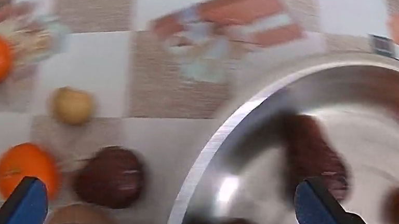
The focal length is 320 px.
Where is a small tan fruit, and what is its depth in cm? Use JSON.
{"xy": [72, 105], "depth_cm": 18.6}
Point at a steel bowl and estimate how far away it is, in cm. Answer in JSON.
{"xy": [197, 166], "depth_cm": 15.5}
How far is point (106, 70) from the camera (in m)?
0.215
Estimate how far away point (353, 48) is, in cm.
20.4
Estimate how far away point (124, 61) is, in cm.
21.6
